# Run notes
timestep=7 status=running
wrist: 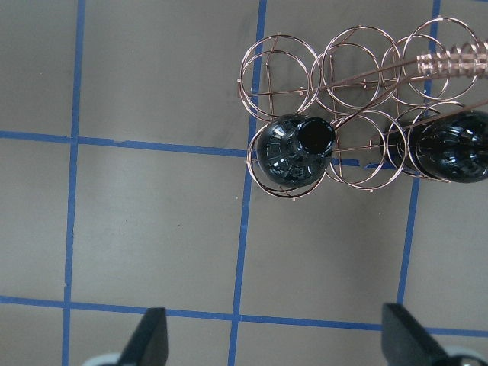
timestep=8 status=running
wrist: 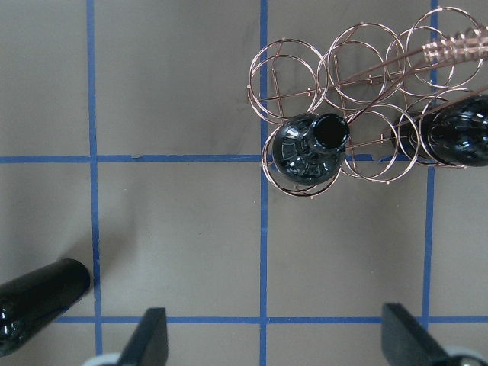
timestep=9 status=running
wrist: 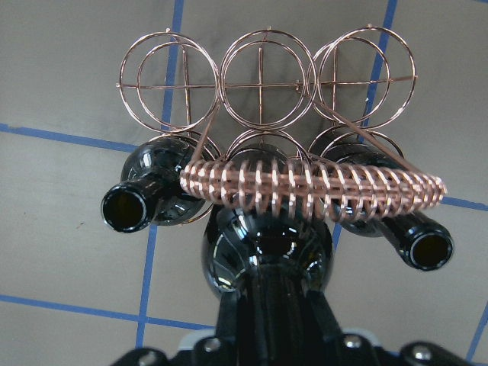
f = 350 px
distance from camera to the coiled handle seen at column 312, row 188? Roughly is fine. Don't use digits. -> Twelve centimetres.
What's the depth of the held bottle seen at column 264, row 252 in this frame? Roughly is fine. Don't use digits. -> Seventeen centimetres.
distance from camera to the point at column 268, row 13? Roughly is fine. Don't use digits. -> Forty centimetres.
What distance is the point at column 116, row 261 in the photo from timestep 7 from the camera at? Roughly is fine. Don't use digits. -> Fifty centimetres.
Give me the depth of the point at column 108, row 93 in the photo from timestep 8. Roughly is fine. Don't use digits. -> Fifty centimetres.
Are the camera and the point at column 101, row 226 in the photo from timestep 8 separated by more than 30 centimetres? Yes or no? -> Yes.
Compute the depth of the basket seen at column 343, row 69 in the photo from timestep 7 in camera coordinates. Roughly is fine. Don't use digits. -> Forty-eight centimetres.
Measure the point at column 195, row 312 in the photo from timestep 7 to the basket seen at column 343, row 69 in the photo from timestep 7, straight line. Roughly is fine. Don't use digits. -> Forty centimetres.
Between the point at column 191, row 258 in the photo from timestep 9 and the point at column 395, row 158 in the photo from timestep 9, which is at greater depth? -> The point at column 191, row 258 in the photo from timestep 9.
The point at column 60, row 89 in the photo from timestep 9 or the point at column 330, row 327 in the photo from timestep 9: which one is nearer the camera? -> The point at column 330, row 327 in the photo from timestep 9.
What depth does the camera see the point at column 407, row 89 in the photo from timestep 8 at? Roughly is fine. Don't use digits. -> Forty-nine centimetres.
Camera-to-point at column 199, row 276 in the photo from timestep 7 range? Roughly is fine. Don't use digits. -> Fifty-one centimetres.
